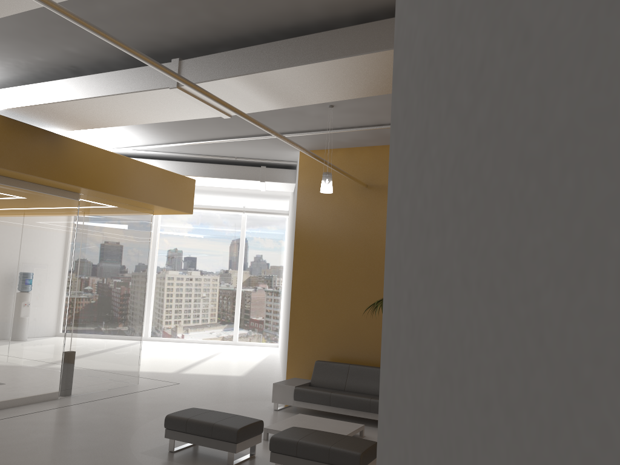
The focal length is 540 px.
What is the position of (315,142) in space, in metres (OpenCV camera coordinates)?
(0.09, -1.58, 9.42)

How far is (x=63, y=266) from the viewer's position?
28.0ft

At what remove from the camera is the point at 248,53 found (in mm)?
5398

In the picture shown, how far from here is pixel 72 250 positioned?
8.69 metres

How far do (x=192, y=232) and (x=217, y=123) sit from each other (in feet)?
31.5

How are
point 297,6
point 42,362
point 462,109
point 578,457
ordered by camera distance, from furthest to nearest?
1. point 42,362
2. point 297,6
3. point 462,109
4. point 578,457

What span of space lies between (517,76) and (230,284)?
17.2 metres

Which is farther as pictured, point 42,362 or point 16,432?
point 42,362

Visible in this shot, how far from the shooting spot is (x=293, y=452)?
5.39 metres

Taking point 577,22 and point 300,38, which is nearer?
point 577,22

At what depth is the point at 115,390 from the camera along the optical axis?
9.32m

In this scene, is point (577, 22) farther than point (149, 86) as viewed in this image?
No

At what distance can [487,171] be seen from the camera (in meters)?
0.96

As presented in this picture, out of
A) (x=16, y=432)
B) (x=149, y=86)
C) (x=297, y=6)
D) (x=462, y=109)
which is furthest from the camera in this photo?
(x=16, y=432)

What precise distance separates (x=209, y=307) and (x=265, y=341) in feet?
7.06

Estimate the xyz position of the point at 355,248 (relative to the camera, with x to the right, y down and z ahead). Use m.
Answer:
(0.78, 0.28, 9.34)

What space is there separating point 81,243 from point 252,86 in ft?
15.7

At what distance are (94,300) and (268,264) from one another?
905cm

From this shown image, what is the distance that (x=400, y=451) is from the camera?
1429 millimetres

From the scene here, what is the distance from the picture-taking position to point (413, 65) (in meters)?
1.56

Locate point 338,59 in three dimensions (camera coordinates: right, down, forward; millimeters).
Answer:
(260, -1600, 4952)

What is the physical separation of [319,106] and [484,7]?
6685 mm

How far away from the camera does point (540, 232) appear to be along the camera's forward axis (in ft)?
2.46
